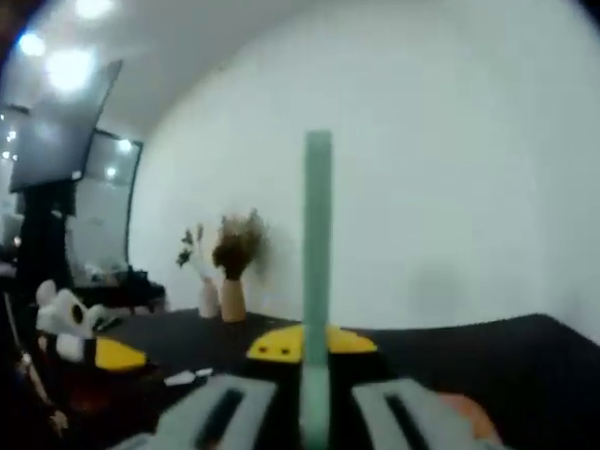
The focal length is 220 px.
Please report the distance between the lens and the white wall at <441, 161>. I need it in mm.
Roughly 468 mm.
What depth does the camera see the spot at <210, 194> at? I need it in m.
Roughly 0.983 m.
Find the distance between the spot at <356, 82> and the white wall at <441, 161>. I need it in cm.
Roughly 41.1 cm.
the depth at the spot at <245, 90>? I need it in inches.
Roughly 37.9 in.
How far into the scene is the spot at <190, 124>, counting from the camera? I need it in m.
Roughly 1.275 m.
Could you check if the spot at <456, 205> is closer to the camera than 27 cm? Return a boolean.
False
